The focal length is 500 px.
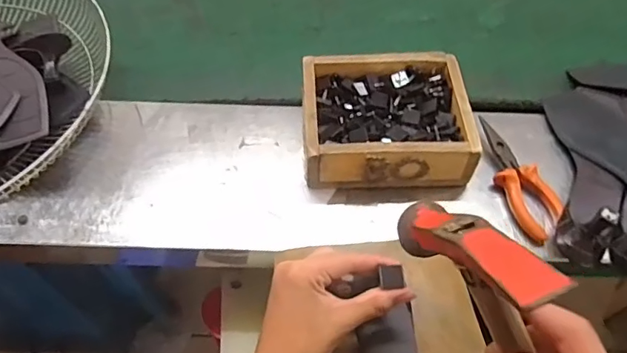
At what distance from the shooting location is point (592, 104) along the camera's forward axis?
618mm

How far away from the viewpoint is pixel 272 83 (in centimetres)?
69.9

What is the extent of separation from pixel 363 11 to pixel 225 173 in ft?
1.206

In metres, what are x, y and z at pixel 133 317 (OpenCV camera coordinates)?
(-0.418, 0.325, 1.166)

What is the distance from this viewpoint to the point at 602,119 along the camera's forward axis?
1.975 ft

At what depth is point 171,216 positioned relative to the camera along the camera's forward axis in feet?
1.753

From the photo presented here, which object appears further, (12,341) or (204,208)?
(12,341)

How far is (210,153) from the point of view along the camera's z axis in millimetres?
580

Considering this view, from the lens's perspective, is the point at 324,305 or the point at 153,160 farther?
the point at 153,160

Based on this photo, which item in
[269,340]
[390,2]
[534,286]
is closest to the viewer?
[534,286]

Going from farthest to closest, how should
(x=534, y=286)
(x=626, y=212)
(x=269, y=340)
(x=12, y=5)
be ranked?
(x=12, y=5) → (x=626, y=212) → (x=269, y=340) → (x=534, y=286)

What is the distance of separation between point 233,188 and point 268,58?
0.866 feet

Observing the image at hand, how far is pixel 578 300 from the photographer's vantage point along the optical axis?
1.256 m

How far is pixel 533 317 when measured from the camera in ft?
0.883

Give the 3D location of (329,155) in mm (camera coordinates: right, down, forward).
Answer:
(16, -21, 510)

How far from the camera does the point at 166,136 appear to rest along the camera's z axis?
59.8 centimetres

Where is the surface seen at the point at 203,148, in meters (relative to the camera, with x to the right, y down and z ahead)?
(-0.128, -0.032, 0.585)

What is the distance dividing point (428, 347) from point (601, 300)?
1021mm

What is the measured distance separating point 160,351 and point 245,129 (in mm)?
812

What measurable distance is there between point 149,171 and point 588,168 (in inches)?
19.23

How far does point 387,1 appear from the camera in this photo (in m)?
0.770

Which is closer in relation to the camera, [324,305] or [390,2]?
[324,305]

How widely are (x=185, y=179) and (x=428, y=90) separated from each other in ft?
0.959
